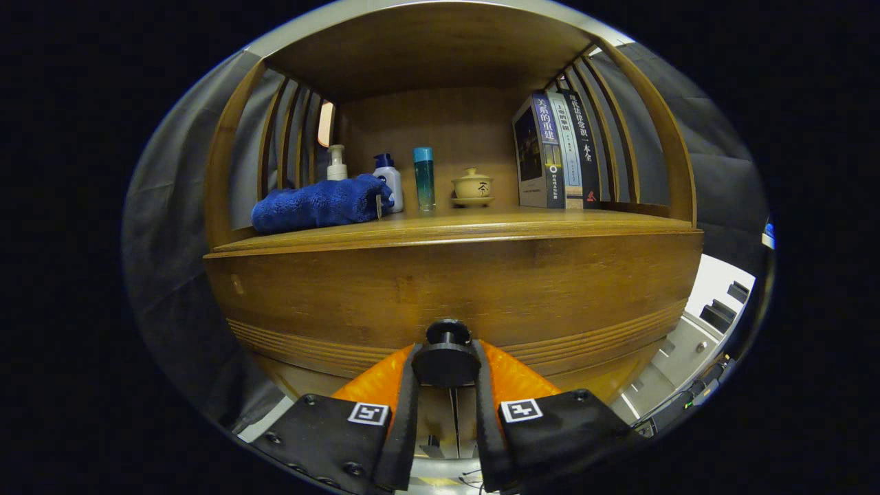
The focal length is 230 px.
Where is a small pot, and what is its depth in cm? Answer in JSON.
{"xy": [471, 184], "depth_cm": 41.0}
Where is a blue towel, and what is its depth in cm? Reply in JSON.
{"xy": [331, 203], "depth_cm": 22.2}
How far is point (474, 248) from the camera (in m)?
0.149
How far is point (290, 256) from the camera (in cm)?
15.4
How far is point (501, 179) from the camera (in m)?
0.489
